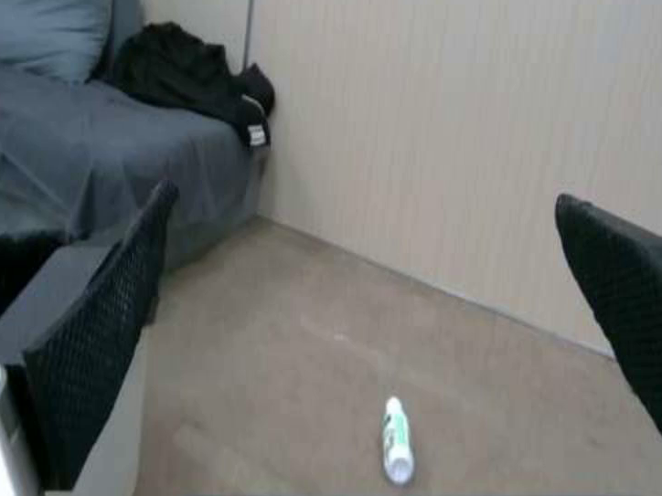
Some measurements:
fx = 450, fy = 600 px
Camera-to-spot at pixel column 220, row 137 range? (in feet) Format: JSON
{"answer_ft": 4.0}

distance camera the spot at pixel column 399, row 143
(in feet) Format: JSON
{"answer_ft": 4.5}

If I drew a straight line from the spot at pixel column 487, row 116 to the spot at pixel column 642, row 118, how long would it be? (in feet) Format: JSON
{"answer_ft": 1.2}

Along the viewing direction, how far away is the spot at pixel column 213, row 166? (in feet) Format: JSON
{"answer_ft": 3.9}

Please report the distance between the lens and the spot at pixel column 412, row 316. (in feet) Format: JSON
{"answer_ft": 4.0}

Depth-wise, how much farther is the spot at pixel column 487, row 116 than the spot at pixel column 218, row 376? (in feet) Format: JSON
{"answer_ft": 1.2}

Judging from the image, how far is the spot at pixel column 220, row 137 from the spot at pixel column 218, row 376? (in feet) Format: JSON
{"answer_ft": 1.8}

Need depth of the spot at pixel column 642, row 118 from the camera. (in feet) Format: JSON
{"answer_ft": 3.7}

